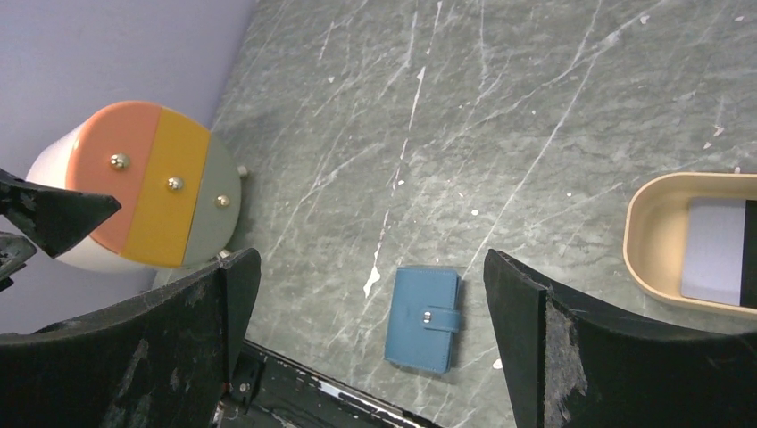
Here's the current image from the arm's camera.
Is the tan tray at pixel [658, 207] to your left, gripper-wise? no
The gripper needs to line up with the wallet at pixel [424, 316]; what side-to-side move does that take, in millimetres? right: 46 millimetres
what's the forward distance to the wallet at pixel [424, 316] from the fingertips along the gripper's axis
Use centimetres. approx. 9.8 centimetres
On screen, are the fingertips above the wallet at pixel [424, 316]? yes
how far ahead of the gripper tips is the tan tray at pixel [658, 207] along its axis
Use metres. approx. 0.134 metres
